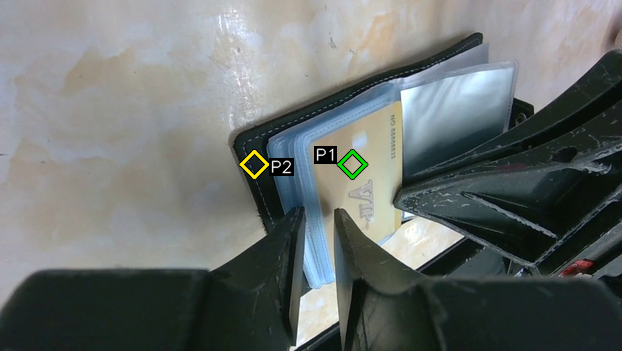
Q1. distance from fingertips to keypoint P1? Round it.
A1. That's about 3 cm.

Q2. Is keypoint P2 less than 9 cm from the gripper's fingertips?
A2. Yep.

